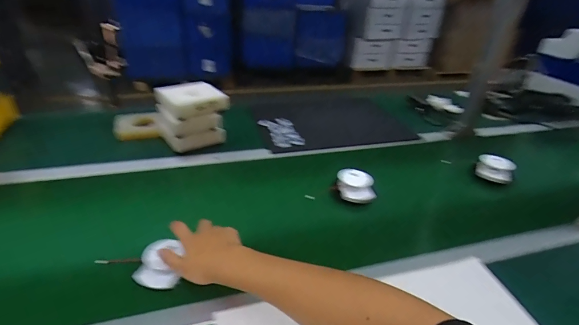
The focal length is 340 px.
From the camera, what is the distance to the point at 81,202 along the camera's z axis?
872 millimetres

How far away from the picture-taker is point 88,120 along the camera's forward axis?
1.046 meters

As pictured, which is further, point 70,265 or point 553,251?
point 70,265

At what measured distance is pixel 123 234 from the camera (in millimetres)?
903

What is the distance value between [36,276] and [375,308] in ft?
2.705

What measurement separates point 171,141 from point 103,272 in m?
0.375

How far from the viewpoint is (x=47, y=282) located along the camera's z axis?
795mm

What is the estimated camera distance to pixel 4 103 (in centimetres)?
90.8

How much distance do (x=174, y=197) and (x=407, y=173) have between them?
68.9cm

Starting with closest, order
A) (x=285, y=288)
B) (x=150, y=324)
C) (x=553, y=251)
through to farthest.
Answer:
(x=285, y=288) < (x=150, y=324) < (x=553, y=251)

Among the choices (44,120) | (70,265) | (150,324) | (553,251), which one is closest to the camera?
(150,324)

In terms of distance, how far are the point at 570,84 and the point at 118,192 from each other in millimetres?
1785

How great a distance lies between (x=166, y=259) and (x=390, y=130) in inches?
31.92

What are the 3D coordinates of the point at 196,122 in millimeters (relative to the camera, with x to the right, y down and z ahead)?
(-238, -103, 861)

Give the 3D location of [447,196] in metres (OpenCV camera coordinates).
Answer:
(0.458, 0.099, 0.979)

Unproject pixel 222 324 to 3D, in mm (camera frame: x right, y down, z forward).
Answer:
(-94, 230, 479)

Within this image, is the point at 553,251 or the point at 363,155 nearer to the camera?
the point at 553,251

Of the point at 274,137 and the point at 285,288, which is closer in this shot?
the point at 285,288

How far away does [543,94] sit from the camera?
59.34 inches

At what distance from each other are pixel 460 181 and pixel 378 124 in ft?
1.029

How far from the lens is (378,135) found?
1122 millimetres

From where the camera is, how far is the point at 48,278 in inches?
31.47

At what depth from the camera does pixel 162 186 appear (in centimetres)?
93.5
